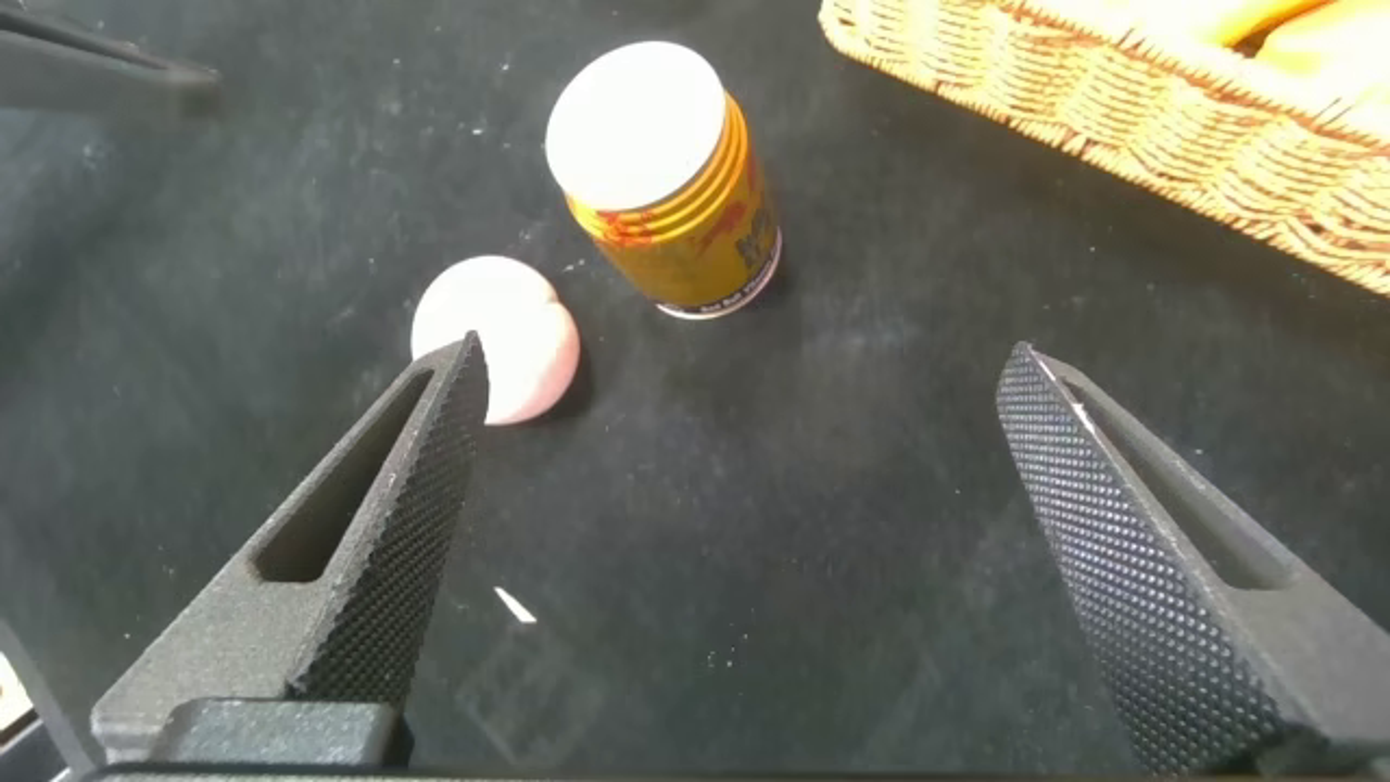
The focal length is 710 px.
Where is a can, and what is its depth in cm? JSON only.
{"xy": [648, 144], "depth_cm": 21.7}
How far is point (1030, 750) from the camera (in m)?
0.225
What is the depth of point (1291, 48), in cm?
21.1
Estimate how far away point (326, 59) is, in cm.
40.5
